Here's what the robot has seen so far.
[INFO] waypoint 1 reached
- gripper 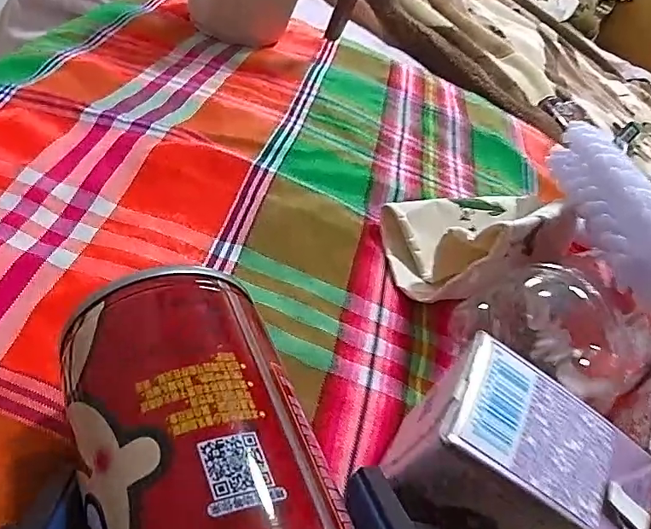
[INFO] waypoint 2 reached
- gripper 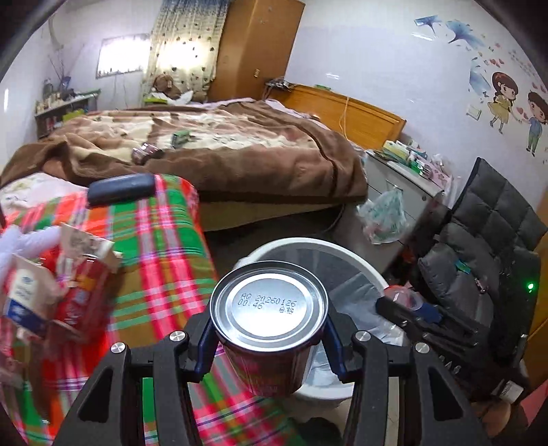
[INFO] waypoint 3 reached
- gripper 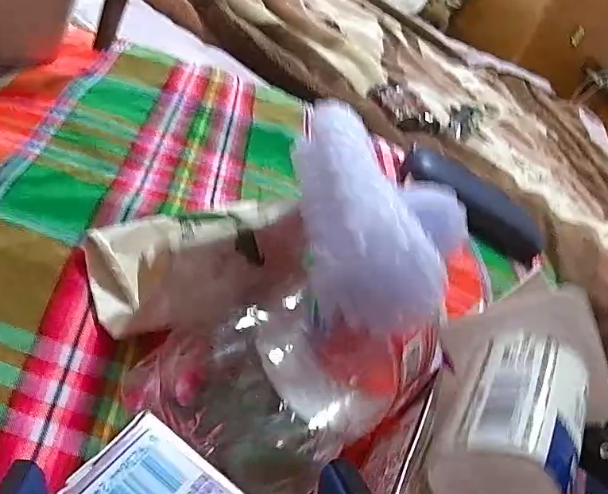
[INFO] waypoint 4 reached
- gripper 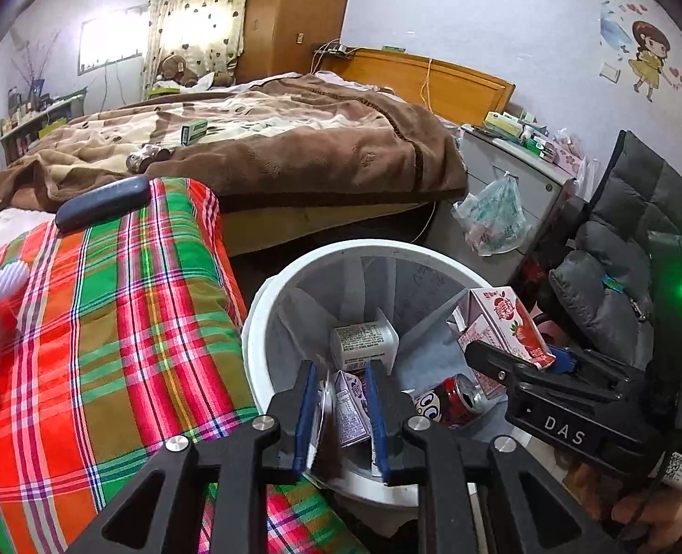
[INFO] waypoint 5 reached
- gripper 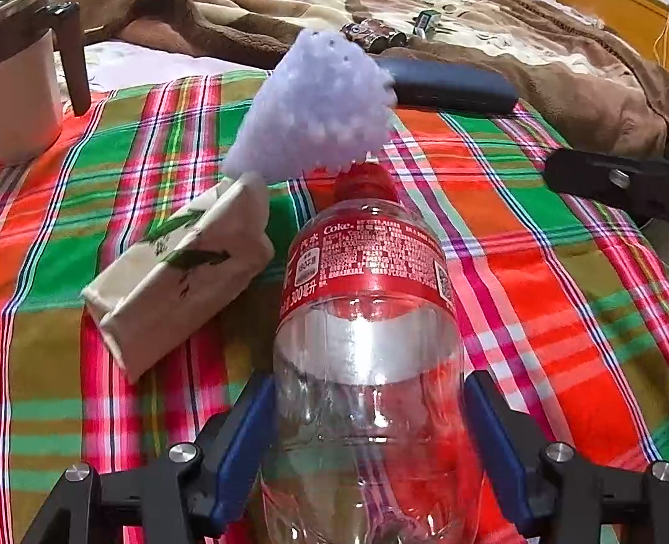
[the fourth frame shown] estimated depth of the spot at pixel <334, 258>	10.4 in
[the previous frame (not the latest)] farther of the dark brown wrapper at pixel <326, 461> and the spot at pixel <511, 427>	the spot at pixel <511, 427>
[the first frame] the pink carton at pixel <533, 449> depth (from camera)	4.3 in
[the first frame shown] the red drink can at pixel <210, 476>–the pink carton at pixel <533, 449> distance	2.9 in
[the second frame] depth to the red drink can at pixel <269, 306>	3.6 in
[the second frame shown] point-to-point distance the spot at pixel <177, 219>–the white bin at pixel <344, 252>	10.5 in
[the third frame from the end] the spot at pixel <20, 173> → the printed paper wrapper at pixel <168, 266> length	4.1 in
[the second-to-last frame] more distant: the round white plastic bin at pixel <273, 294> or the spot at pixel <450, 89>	the spot at pixel <450, 89>
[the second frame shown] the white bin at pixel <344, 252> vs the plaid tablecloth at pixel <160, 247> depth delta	3.0 in
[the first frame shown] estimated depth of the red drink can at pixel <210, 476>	3.2 in
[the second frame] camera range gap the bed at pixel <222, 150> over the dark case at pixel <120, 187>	14.8 in
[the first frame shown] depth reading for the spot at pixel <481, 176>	12.2 in
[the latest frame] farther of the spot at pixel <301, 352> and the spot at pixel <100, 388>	the spot at pixel <100, 388>
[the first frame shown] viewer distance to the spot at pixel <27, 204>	6.6 in
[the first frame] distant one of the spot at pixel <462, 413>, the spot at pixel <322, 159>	the spot at pixel <322, 159>
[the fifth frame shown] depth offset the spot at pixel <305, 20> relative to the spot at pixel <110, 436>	20.1 in
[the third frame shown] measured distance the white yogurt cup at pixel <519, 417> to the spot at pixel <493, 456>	0.5 in
